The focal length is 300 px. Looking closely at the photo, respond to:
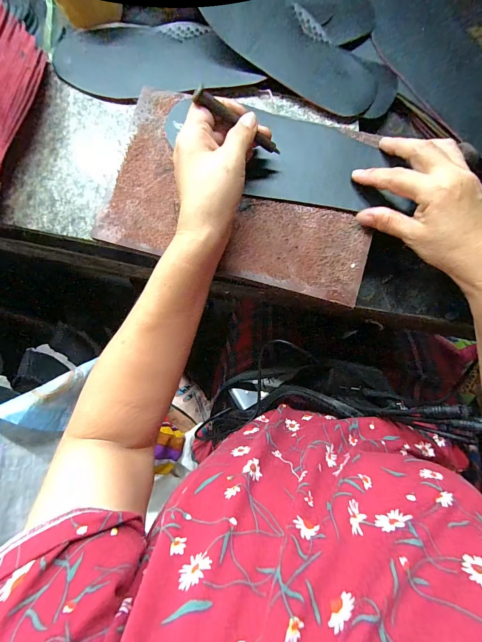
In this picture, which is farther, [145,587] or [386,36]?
[386,36]

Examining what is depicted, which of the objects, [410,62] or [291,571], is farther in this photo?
[410,62]

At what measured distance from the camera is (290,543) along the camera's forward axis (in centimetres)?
17.7

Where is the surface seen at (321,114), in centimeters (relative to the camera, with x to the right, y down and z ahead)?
(9.1, -23.2, 34.2)

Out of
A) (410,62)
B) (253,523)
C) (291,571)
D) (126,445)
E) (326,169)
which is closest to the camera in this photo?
(291,571)

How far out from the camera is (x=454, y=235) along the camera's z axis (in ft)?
0.813

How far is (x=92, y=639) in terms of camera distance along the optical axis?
14.2cm

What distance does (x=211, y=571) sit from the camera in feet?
0.544

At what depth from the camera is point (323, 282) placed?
30.0 centimetres

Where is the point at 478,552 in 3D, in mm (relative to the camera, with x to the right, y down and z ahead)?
(140, 136, 180)

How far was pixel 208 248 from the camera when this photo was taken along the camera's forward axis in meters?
0.254

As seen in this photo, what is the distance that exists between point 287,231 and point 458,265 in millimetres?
153

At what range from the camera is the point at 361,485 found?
0.223 m

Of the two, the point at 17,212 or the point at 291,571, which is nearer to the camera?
the point at 291,571

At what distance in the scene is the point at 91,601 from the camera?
15.3 centimetres

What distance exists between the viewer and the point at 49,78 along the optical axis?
366 mm

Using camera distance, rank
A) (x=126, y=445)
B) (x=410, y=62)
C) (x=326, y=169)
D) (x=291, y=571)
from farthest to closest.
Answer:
(x=410, y=62), (x=326, y=169), (x=126, y=445), (x=291, y=571)

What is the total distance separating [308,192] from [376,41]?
8.24 inches

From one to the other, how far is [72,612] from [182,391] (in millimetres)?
394

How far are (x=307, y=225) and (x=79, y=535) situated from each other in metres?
0.304

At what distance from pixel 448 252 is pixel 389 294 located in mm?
81

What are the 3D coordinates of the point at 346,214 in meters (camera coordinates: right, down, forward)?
(0.105, -0.106, 0.305)

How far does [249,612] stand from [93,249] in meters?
0.355
